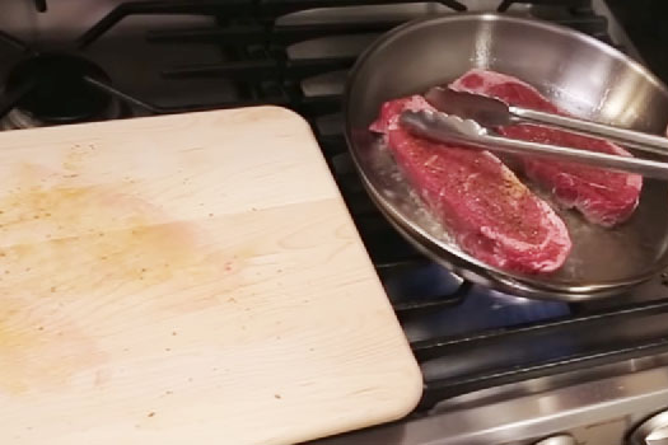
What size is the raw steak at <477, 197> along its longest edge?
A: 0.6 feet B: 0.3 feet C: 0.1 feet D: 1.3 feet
A: 0.6 feet
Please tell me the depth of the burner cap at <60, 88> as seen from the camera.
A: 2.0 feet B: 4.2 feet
B: 4.2 feet
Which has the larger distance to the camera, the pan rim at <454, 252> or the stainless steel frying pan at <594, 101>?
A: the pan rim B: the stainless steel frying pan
B: the stainless steel frying pan
